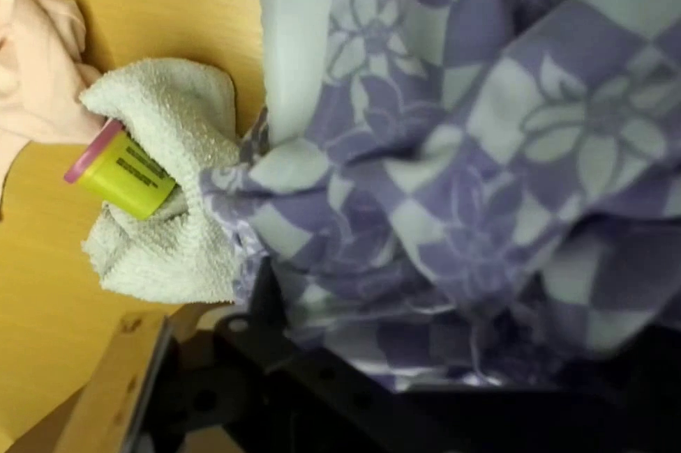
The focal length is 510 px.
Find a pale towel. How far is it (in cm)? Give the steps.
Position in the image: (161, 257)
Edges: (158, 59), (161, 302)
Apparent size = √((161 − 158)² + (302 − 59)²) = 243 px
Physical size ≈ 15.5 cm
Depth = focal length × physical size ÷ apparent size = 510 × 15.5 ÷ 243 = 32.5 cm
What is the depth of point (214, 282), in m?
0.332
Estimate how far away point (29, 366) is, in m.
0.559
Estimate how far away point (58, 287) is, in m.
0.477
